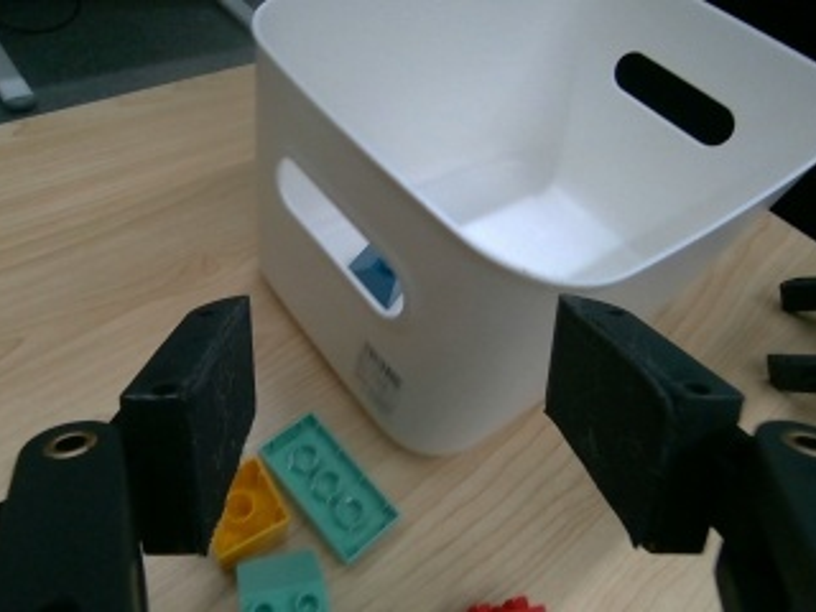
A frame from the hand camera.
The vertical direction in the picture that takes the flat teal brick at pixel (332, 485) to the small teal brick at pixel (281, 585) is down.
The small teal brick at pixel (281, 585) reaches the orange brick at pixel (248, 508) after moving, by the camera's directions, 0.017m left, 0.020m up and 0.024m forward.
